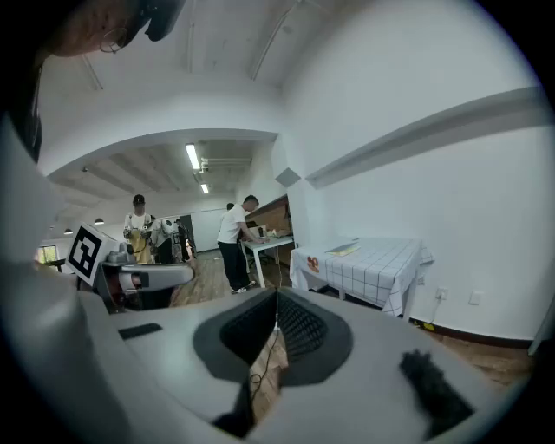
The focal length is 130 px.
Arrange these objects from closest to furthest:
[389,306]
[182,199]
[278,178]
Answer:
[389,306], [278,178], [182,199]

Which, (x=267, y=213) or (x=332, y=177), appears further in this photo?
(x=267, y=213)

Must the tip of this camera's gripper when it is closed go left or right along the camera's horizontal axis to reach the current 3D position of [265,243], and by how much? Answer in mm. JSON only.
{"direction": "left", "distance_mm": 197}

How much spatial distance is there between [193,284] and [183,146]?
3.137 metres

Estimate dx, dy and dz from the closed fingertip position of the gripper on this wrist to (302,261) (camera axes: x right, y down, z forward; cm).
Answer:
(16.3, 23.5, 82.9)

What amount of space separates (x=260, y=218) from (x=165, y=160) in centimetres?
321.6

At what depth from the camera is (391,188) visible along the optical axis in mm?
751

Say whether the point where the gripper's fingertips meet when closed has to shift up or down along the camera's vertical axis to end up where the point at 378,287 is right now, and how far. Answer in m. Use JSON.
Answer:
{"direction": "down", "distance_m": 0.215}

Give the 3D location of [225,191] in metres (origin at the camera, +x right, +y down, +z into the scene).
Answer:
(-2.523, -1.420, 5.727)

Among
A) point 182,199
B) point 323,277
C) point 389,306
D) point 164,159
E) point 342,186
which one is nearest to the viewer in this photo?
point 389,306

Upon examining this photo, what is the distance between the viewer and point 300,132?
1249mm

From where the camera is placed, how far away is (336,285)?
2.162 ft

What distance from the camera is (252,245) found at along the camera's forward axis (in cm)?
172.4

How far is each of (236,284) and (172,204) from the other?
5.432 meters

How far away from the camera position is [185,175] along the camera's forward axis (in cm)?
401.3

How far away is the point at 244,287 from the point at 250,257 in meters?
1.353

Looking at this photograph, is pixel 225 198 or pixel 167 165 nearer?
pixel 167 165

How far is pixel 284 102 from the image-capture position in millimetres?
1360

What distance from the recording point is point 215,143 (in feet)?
8.257

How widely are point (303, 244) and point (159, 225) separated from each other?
3.378 metres

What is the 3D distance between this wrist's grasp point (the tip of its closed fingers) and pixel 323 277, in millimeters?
746

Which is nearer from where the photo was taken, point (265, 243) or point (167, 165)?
point (265, 243)

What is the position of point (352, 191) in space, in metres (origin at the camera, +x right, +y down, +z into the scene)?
(0.618, -0.267, 1.044)

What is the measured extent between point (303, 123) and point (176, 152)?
3.290 m

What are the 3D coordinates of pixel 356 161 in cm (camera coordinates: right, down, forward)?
(61.8, -49.2, 93.5)

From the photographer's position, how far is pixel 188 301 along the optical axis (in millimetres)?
1668

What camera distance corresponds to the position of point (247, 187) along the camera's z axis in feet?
12.495
